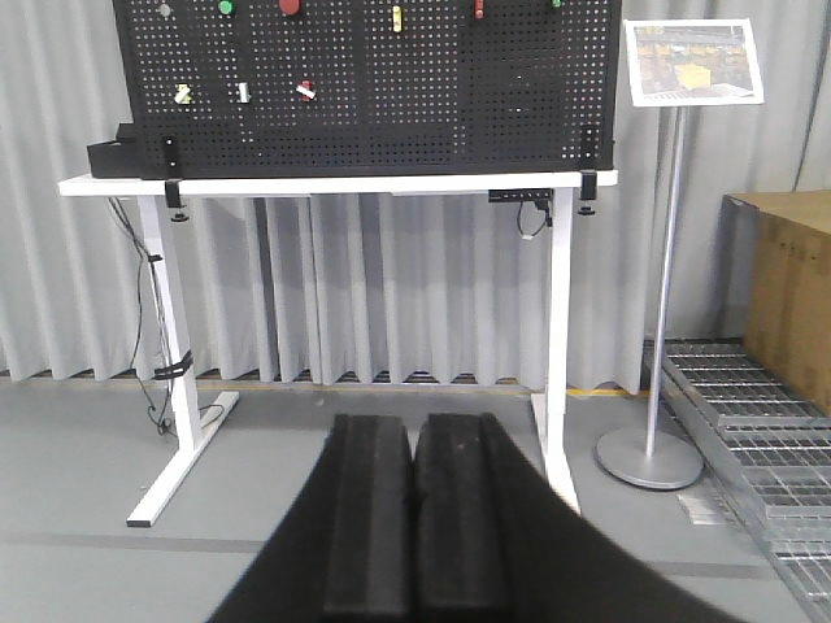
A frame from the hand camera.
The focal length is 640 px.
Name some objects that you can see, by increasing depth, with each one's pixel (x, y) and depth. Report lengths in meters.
- white small object: [243, 88], 1.299 m
- black pegboard: [334, 87], 1.301 m
- white small object: [182, 96], 1.315 m
- black box: [120, 157], 1.409 m
- white sign stand: [681, 65], 1.452 m
- metal wire grate: [769, 447], 1.587 m
- brown cardboard box: [788, 331], 1.745 m
- gray curtain: [446, 288], 2.132 m

